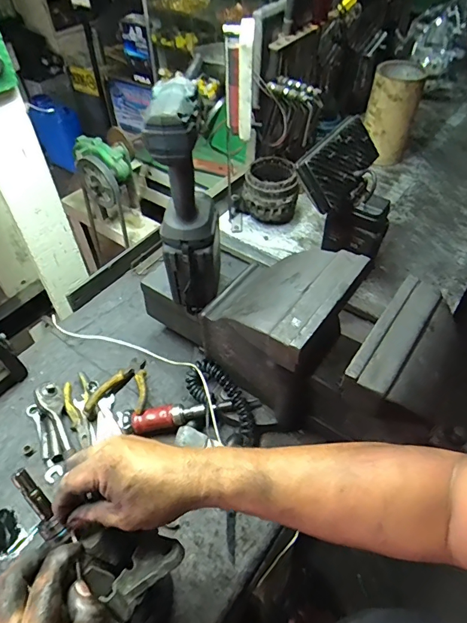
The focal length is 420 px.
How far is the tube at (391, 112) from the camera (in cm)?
113.0
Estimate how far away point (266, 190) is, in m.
0.96
